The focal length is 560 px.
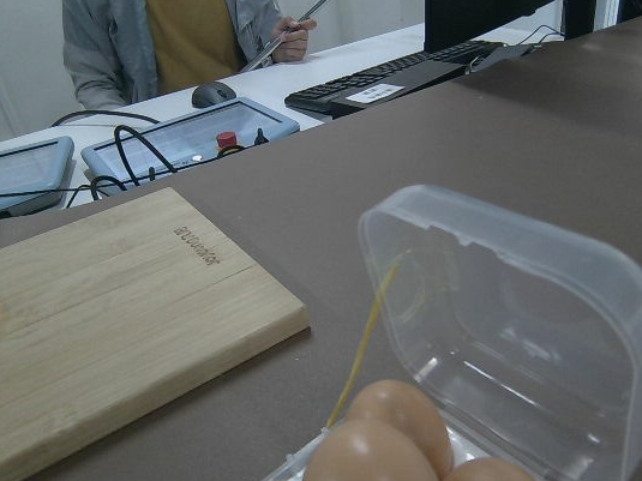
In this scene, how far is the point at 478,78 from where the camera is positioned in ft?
2.386

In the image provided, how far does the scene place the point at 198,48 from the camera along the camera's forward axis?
4.674 feet

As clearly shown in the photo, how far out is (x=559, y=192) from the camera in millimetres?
447

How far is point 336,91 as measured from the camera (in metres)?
1.013

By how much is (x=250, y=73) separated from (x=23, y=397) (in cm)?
110.0

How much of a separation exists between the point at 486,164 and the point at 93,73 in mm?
1159

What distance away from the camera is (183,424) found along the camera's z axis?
0.295 metres

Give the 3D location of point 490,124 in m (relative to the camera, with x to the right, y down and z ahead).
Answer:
(0.178, -0.123, 0.588)

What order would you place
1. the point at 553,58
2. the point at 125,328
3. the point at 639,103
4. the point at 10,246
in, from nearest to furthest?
the point at 125,328 < the point at 10,246 < the point at 639,103 < the point at 553,58

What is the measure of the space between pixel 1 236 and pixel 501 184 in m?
0.441

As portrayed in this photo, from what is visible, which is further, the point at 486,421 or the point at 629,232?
the point at 629,232

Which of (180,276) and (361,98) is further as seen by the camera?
(361,98)

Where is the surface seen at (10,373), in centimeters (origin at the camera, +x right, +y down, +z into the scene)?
(-18.0, 7.7, 32.6)

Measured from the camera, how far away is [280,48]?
1.338 m

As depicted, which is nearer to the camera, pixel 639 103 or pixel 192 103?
pixel 639 103

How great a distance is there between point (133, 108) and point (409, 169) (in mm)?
859

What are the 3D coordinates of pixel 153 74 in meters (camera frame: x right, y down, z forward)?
(-0.414, -0.409, 1.406)

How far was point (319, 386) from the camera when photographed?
0.303 metres

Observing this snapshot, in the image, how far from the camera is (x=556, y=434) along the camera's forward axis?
255mm

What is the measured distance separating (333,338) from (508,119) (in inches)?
14.74

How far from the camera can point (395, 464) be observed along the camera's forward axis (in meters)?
0.144

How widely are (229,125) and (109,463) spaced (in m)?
0.723

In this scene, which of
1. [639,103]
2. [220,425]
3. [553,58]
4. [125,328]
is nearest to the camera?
[220,425]
